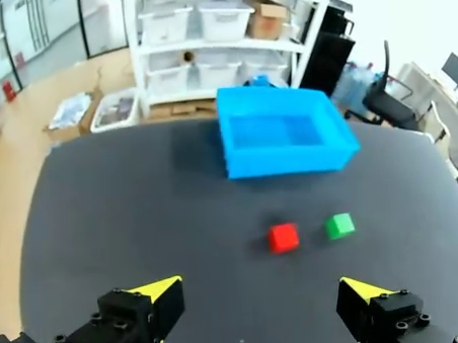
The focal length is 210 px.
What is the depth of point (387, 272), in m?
0.312
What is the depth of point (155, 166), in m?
0.329
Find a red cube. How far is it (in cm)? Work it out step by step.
Location: (284, 235)
Endpoints: (270, 241), (297, 235)
Span in the image = √((297 - 270)² + (241 - 235)²) = 28 px
Real span ≈ 3.9 cm
Distance from the camera = focal length · real span / span in the image = 210 · 3.9 / 28 = 29.2 cm
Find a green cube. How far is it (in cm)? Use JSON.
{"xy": [339, 227], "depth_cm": 30.5}
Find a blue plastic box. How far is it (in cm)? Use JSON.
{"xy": [277, 131], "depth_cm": 41.6}
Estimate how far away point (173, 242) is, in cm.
27.7
